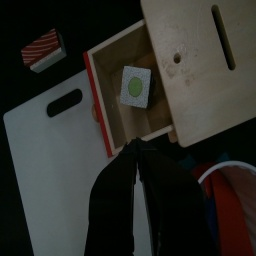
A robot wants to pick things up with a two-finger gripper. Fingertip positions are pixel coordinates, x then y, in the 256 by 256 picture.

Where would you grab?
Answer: [[37, 35], [46, 80]]

